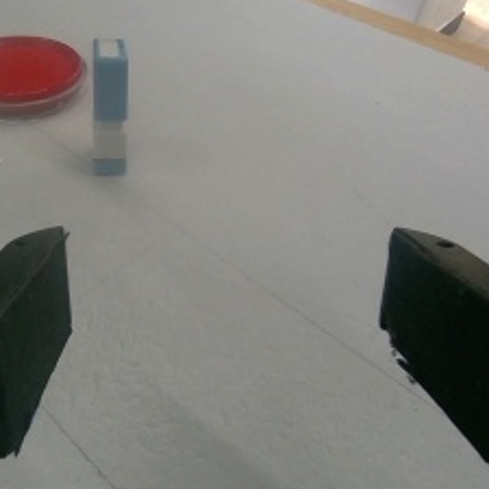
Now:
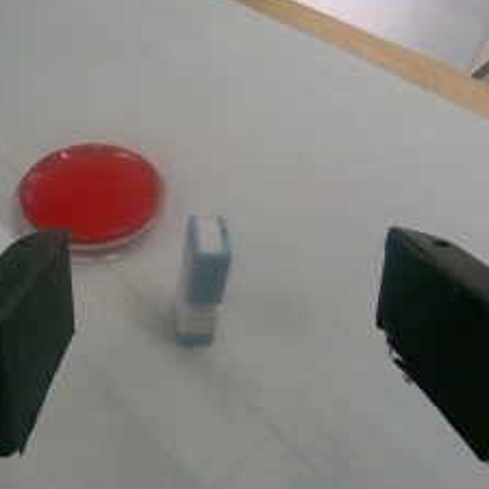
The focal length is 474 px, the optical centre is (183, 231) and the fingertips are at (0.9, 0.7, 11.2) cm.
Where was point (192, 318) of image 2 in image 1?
[101, 137]
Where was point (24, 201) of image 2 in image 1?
out of view
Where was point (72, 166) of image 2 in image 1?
[1, 50]
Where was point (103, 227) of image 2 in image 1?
[28, 92]
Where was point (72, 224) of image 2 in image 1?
out of view
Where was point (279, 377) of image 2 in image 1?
[184, 194]
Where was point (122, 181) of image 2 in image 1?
[47, 61]
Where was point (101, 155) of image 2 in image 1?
[28, 43]
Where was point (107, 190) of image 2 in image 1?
[33, 68]
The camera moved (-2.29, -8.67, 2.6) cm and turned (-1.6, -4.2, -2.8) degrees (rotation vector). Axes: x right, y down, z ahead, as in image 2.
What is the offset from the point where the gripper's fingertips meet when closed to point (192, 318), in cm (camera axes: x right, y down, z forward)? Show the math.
Same point in image 1: (101, 137)
Lens distortion: small
Without the rotation = (101, 137) rotated by (1.6, 4.2, 2.8) degrees = (141, 121)
Disparity in y = 121 − 318 = -197 px
Pixels from centre = 121 − 231 = -110 px
Depth = (focal length × move down − pixels from centre × move ahead) ÷ disparity = (474 × (-8.67) − (-110) × 2.6) ÷ (-197) = (-4109.58 − (-286)) ÷ (-197) = -3823.58 ÷ (-197) = 19.4 cm
Right of the camera = (x − centre x) × depth ÷ focal length = (192 − 183) × 19.4 ÷ 474 = 0.4 cm
Down from the camera = (y − centre y) × depth ÷ focal length = (318 − 231) × 19.4 ÷ 474 = 3.6 cm
From the fingertips = (right, down, depth) − fingertips = (0.4, 3.6, 19.4) − (0.9, 0.7, 11.2) = (-0.5, 2.9, 8.2) cm
Is that point where the fingertips would close? no
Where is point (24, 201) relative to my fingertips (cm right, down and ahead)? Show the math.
Same point in image 1: out of view, so can't triangulate
Depth ≈ 24.7 cm
Right of the camera = (x − centre x) × depth ÷ focal length = (24 − 183) × 24.7 ÷ 474 = -8.3 cm
Down from the camera = (y − centre y) × depth ÷ focal length = (201 − 231) × 24.7 ÷ 474 = -1.6 cm
From the fingertips = (right, down, depth) − fingertips = (-8.3, -1.6, 24.7) − (0.9, 0.7, 11.2) = (-9.2, -2.3, 13.5) cm
Is that point where the fingertips would close? no
